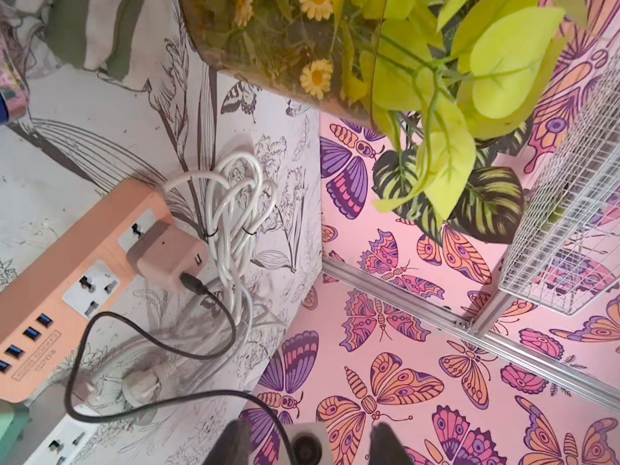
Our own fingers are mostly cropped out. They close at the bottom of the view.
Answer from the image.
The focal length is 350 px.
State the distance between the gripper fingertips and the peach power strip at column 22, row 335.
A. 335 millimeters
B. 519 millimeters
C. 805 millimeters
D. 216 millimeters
D
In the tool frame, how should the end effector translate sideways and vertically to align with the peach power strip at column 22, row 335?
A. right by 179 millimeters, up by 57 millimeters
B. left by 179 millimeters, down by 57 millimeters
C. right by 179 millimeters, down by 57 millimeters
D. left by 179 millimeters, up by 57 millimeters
B
